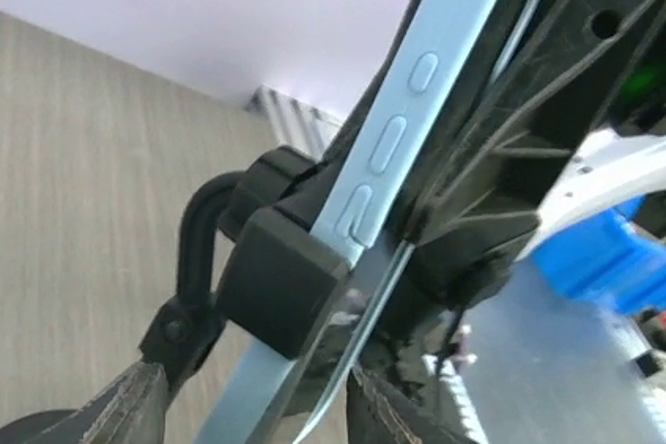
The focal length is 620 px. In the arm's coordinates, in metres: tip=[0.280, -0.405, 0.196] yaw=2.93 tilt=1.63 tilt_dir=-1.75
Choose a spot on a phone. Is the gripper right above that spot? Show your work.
Phone: at (259, 418)
Where the gripper would land: (255, 378)
Offset right in the image ≈ 0.001 m
Offset up in the image ≈ -0.012 m
Image right, in the arm's axes = (cos(yaw), sin(yaw)) = (cos(2.93), sin(2.93)) = (-0.978, 0.210)
Image up, in the arm's axes = (-sin(yaw), cos(yaw)) = (-0.210, -0.978)
Move = offset right * image right + offset up * image up = 0.001 * (-0.978, 0.210) + (-0.012) * (-0.210, -0.978) = (0.002, 0.012) m
Target = tip + move = (0.280, -0.405) + (0.002, 0.012) = (0.282, -0.393) m
Distance to move = sqrt(0.002^2 + 0.012^2) = 0.012 m
Lined up (within 0.02 m)? 0.012 < 0.02, so yes
